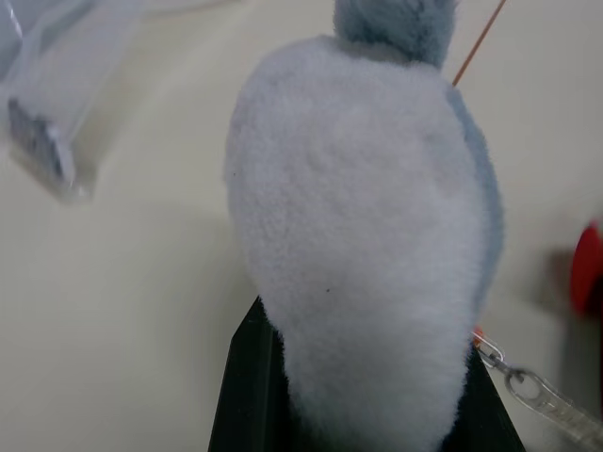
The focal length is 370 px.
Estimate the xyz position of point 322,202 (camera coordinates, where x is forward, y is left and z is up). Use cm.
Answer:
(5.6, -0.3, 0.4)

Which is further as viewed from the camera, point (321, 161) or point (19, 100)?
point (19, 100)

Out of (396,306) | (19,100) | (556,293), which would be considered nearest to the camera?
(396,306)

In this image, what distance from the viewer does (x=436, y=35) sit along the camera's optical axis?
60mm

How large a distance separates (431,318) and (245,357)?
0.108 feet

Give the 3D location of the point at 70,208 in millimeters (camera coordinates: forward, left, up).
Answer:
(213, 134, 12)

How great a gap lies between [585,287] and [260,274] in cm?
9.8

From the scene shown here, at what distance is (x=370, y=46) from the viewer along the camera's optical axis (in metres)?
0.064

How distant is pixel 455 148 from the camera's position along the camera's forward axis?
2.28 inches

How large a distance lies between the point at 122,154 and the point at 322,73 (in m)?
0.196

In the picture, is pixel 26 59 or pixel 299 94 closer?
pixel 299 94

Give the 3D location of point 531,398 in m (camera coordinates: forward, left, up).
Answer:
(0.100, -0.063, -0.047)

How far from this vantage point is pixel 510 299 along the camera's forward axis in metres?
0.116

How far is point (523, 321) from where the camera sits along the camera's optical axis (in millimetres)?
111

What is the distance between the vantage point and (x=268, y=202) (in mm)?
61

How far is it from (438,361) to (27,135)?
258 mm

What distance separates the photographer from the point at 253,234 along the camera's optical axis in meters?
0.062

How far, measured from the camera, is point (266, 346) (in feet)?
0.220

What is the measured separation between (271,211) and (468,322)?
0.035 m

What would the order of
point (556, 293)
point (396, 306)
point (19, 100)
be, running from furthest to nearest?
point (19, 100), point (556, 293), point (396, 306)

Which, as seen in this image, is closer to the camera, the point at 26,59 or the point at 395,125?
the point at 395,125

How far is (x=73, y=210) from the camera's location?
211 millimetres

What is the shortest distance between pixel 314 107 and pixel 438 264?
3.2 cm
